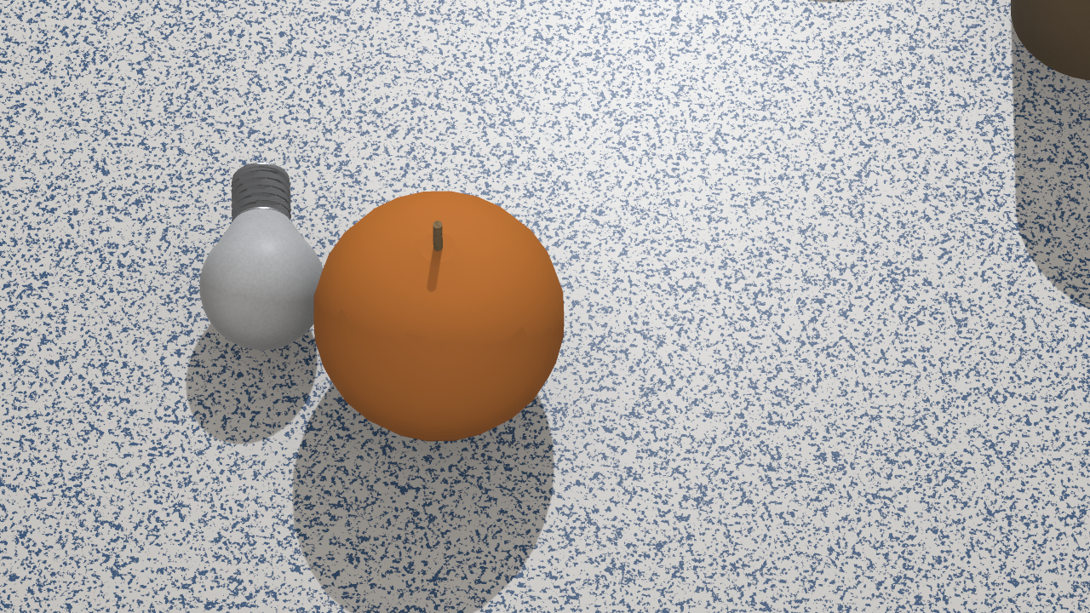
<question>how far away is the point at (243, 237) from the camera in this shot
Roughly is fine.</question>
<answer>About 998 mm.</answer>
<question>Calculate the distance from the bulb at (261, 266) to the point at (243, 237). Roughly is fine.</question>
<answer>About 12 mm.</answer>
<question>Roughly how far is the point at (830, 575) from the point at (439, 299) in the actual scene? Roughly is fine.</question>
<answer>About 130 mm.</answer>
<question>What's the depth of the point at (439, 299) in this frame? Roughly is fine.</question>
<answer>About 954 mm.</answer>
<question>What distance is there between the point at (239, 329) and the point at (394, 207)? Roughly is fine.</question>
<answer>About 59 mm.</answer>
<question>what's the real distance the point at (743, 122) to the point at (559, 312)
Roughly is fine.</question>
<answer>About 119 mm.</answer>
